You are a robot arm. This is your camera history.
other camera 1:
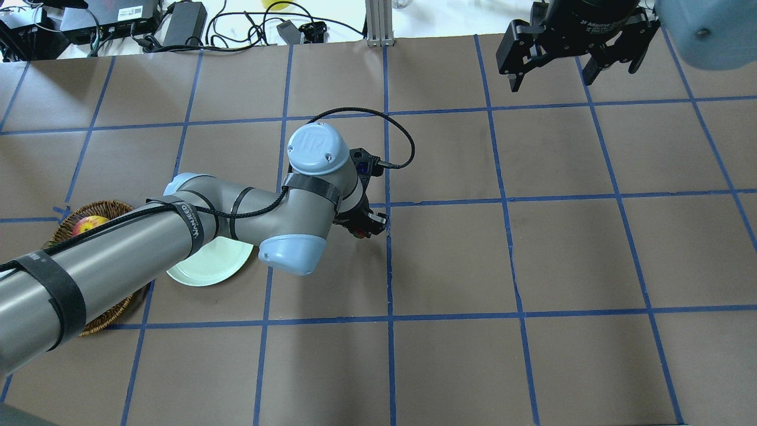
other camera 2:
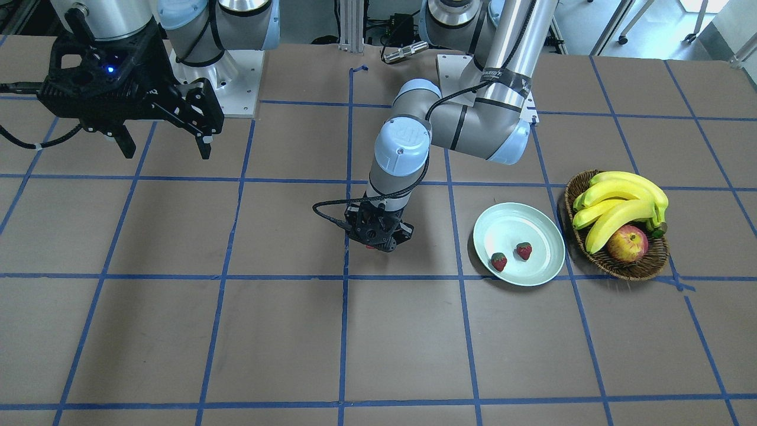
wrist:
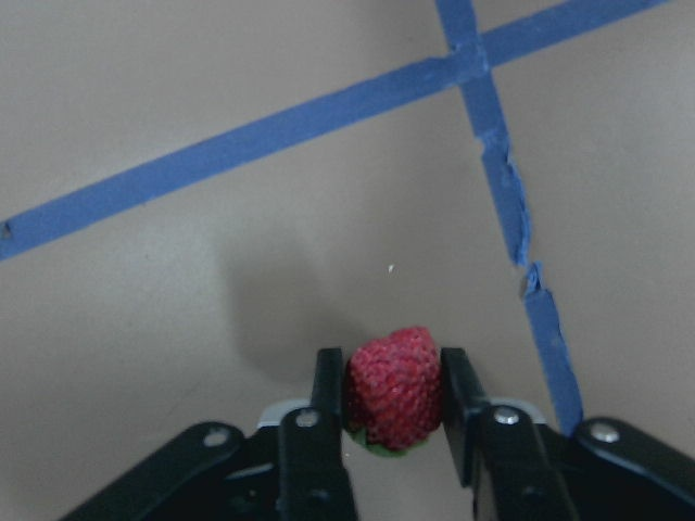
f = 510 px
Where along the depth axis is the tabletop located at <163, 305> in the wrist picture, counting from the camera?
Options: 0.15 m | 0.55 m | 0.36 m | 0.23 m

0.15 m

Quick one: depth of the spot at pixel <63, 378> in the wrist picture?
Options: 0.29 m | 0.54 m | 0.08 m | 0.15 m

0.15 m

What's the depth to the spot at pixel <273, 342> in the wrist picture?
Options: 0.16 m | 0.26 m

0.16 m

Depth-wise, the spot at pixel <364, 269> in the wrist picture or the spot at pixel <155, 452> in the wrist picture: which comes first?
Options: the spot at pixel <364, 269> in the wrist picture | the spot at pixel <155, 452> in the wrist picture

the spot at pixel <155, 452> in the wrist picture

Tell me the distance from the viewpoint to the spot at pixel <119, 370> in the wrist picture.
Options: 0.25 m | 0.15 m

0.15 m

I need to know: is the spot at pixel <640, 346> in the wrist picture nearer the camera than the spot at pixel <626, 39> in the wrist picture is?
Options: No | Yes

No

